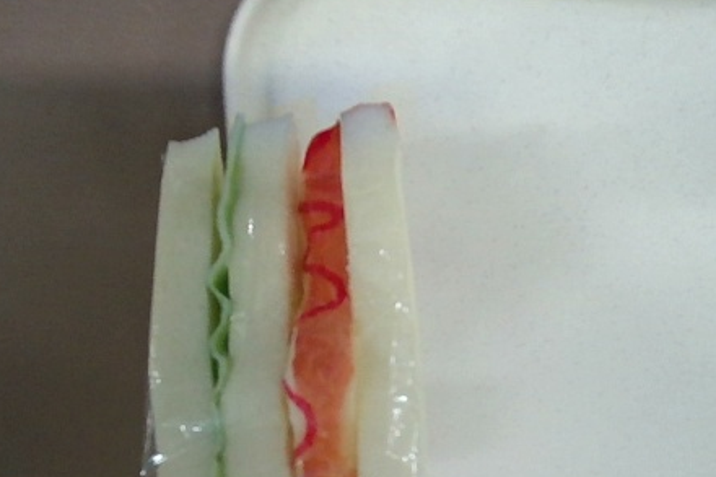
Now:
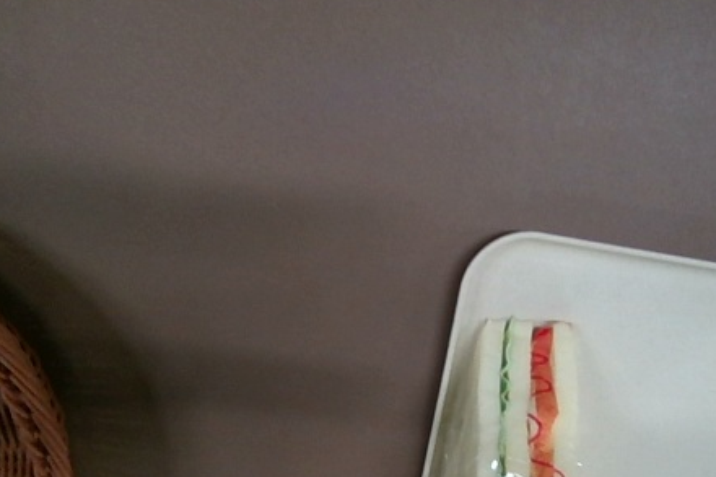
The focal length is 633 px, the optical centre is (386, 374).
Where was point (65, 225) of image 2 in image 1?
out of view
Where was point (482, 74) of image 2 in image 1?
out of view
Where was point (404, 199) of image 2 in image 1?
out of view
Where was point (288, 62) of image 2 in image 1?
out of view
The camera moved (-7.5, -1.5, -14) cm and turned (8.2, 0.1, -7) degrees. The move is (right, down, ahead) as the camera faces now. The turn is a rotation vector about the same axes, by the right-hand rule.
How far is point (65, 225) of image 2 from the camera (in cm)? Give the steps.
Match in image 1: out of view, so can't triangulate
Depth ≈ 33.2 cm
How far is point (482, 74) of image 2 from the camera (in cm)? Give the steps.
Match in image 1: out of view, so can't triangulate
Depth ≈ 30.1 cm
